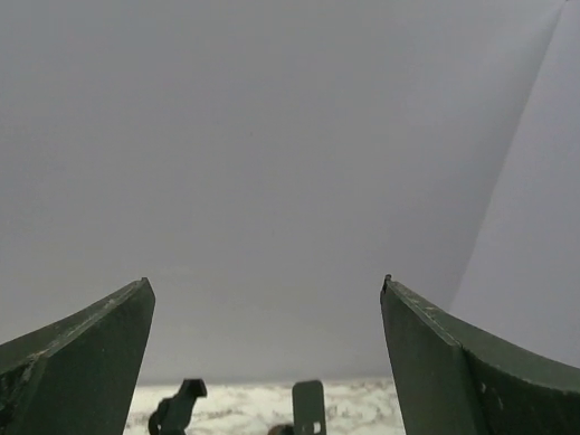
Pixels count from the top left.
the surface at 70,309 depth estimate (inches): 28
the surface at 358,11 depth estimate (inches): 30
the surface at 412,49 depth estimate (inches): 33
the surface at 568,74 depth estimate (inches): 37
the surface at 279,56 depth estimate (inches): 29
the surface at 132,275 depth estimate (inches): 29
